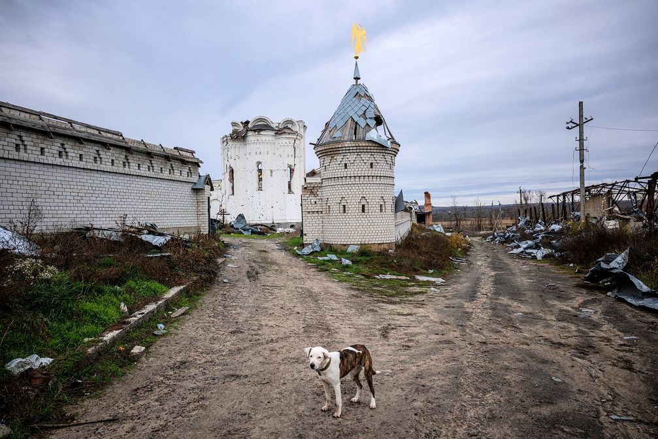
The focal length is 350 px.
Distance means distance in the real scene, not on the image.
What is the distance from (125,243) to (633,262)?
15451 millimetres

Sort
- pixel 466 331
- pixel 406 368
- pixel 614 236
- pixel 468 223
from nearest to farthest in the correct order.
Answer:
1. pixel 406 368
2. pixel 466 331
3. pixel 614 236
4. pixel 468 223

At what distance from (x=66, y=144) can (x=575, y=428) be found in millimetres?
14280

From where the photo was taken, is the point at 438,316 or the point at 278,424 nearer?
the point at 278,424

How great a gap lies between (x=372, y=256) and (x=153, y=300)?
9.53 metres

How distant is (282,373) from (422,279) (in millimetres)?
9109

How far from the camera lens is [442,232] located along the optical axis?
3250cm

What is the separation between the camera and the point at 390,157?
54.9ft

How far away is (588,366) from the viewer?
206 inches

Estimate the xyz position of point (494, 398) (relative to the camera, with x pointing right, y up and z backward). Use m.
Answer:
(2.04, -2.21, -4.31)

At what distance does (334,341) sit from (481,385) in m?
2.50

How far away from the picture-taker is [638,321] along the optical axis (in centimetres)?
716

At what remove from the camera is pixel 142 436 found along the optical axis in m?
3.66

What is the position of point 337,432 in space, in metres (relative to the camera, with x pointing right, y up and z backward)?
(0.09, -2.22, -3.65)

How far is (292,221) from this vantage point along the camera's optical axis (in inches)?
1293

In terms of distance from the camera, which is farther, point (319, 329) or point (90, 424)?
point (319, 329)

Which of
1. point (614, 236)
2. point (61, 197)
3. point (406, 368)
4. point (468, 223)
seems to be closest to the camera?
point (406, 368)

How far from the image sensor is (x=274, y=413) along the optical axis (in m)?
4.04

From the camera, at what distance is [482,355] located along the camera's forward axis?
5.68m

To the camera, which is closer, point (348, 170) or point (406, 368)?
point (406, 368)

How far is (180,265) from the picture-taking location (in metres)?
10.4

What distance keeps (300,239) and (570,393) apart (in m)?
17.0

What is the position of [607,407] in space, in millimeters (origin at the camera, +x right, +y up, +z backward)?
(3246, -2198, -4082)
